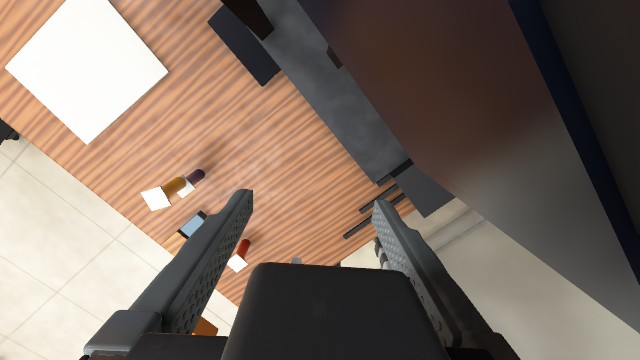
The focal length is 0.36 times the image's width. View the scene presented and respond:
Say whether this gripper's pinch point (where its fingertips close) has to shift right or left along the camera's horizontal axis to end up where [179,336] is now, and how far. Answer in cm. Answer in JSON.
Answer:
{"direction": "left", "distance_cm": 2.7}

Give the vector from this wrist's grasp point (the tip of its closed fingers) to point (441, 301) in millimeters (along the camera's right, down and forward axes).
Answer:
(46, 25, -82)

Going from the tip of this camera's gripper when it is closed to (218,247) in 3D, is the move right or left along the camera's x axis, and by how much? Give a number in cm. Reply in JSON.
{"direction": "left", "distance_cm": 3.8}

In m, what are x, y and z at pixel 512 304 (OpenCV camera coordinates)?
(0.743, 0.481, 0.955)

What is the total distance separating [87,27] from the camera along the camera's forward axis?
43.9 centimetres

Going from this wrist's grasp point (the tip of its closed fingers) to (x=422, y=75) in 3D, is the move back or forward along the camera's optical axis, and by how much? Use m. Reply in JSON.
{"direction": "back", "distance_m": 0.036}

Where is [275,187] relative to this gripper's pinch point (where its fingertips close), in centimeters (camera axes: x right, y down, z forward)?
(-9.6, -0.1, 38.9)

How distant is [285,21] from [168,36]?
217 millimetres

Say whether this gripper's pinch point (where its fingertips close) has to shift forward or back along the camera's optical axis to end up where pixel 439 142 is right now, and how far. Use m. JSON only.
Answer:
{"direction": "forward", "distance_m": 0.019}

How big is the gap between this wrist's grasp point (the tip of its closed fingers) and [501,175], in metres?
0.109

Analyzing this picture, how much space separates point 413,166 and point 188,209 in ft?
1.657

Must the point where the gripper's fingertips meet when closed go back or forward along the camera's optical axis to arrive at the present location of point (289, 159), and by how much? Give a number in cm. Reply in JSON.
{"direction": "forward", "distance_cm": 36.8}

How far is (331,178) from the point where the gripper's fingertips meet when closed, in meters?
0.387

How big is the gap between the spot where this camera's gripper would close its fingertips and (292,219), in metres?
0.429

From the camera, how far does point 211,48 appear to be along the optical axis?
460mm

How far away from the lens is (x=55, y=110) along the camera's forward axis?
48.5 centimetres

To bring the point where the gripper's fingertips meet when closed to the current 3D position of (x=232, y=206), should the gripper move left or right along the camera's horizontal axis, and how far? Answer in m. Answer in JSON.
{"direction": "left", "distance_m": 0.044}

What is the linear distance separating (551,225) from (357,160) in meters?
0.410

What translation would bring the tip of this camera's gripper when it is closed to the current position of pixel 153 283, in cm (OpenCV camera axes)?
(-5.0, 1.6, -8.7)

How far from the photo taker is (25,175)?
129.2cm
